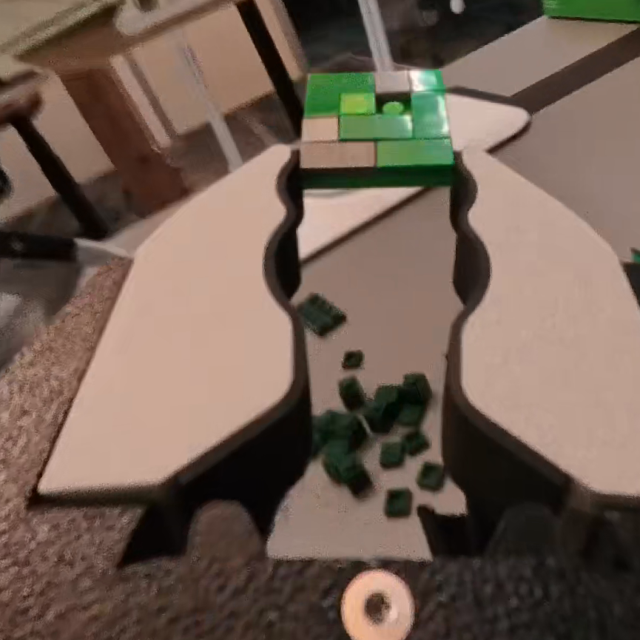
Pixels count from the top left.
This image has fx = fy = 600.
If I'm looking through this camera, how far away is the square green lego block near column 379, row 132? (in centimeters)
approx. 12.2 cm
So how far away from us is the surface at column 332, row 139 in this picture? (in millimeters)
approx. 122 mm
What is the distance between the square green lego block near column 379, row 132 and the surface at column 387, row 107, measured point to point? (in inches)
approx. 0.4 in
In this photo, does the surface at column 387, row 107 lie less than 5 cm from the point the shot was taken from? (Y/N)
N
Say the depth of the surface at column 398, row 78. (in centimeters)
approx. 13.1 cm
